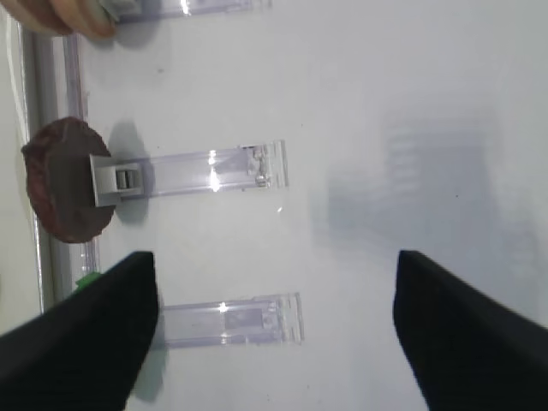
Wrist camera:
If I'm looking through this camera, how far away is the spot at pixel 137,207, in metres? That's 0.350 metres.
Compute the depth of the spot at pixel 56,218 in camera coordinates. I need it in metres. The spot at pixel 56,218 sits about 0.267 metres away.
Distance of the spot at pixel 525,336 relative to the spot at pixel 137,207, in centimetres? I get 31.8 centimetres.
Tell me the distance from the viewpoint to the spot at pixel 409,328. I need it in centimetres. Roughly 11.0 centimetres.
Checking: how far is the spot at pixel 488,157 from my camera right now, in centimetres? Depth: 32.1 centimetres.
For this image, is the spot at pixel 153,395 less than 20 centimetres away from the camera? No
